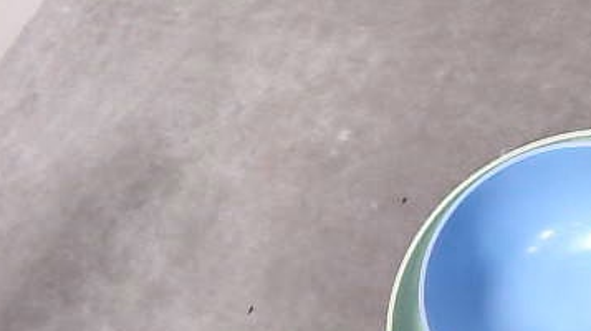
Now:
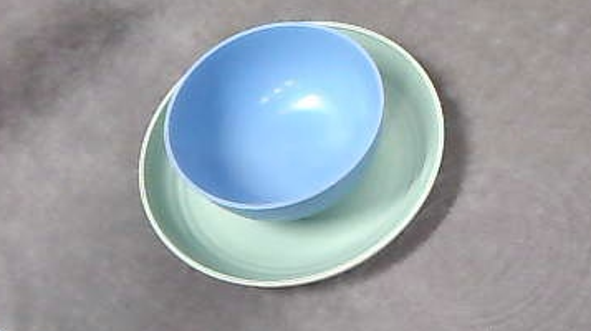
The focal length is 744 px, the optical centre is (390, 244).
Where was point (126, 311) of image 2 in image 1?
out of view
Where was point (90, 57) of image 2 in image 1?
[152, 212]
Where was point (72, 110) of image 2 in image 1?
[142, 269]
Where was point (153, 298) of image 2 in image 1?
out of view
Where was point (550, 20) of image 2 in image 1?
out of view
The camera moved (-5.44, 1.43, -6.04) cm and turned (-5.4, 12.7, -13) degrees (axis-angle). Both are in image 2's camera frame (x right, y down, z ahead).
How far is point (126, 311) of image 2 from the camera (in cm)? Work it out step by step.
Match in image 1: out of view, so can't triangulate
Depth by eye ~ 46.9 cm
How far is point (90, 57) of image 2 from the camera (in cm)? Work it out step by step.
Match in image 1: (152, 212)
Lens distortion: small
Corrected for the turn = (152, 212) rotated by (5.4, -12.7, 13) degrees = (-26, 55)
Disparity in x = -26 - 90 = -116 px
Pixels from centre = -26 - 390 = -416 px
Depth = (focal length * move right - pixels from centre * move ahead) / disparity = (744 * (-5.44) - (-416) * (-6.04)) / (-116) = (-4047.36 - 2512.64) / (-116) = -6560 / (-116) = 56.6 cm
